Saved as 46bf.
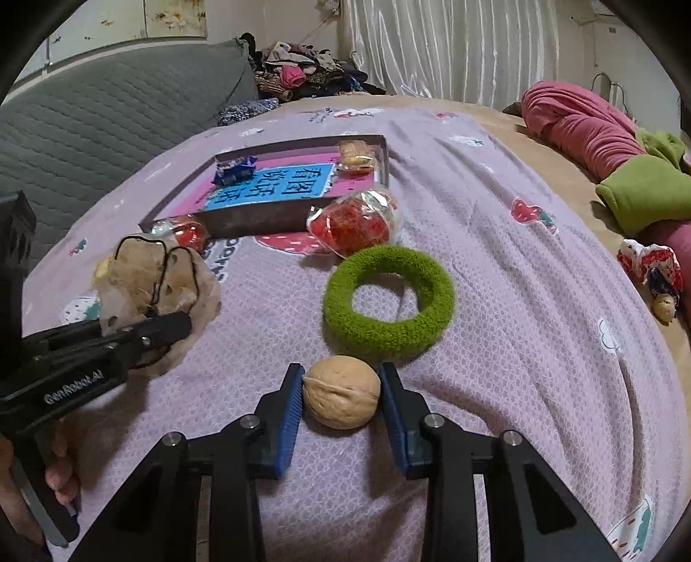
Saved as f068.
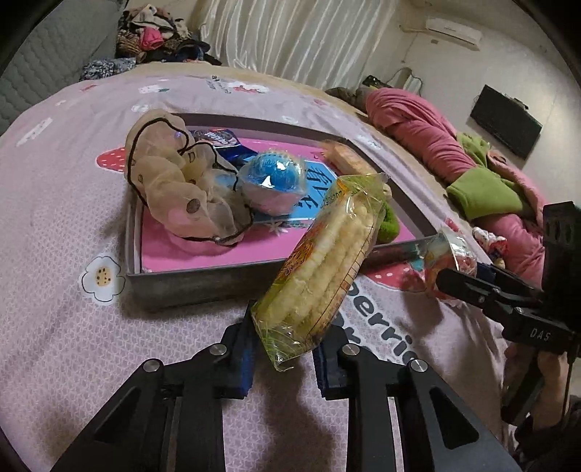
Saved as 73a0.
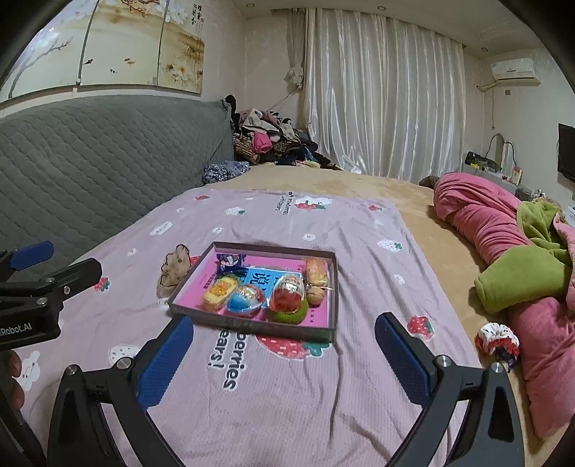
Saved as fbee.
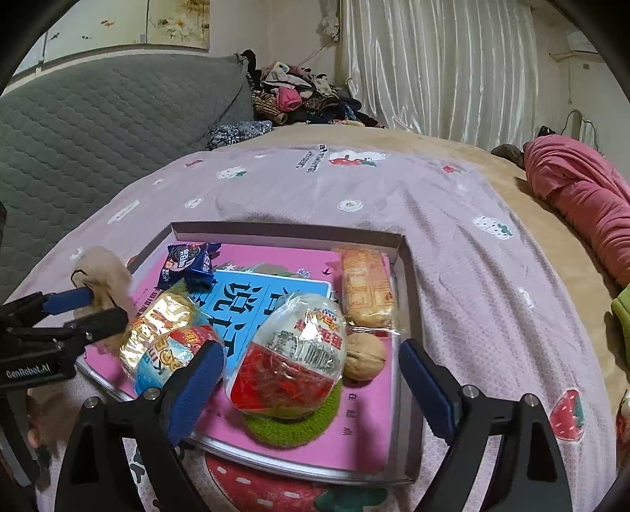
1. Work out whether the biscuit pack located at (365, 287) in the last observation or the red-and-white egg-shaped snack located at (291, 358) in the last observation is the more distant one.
the biscuit pack
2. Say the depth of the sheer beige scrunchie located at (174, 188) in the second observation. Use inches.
4.5 inches
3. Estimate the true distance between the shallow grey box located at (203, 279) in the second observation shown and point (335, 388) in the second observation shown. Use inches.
3.1 inches
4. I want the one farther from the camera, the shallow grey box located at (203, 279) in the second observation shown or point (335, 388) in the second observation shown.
the shallow grey box located at (203, 279) in the second observation shown
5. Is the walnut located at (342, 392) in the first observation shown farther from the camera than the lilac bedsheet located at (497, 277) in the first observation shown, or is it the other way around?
the lilac bedsheet
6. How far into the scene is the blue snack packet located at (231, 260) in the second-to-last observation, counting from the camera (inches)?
19.0 inches
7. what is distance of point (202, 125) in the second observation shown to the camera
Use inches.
9.4 inches
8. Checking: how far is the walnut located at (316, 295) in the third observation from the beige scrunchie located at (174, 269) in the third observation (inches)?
11.3 inches
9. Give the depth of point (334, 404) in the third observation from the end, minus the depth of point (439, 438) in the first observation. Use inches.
1.4 inches
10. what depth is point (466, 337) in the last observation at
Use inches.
6.7 inches
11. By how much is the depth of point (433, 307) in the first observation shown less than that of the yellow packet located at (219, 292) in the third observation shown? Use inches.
10.2 inches
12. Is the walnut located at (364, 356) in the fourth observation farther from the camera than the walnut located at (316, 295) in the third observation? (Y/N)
N
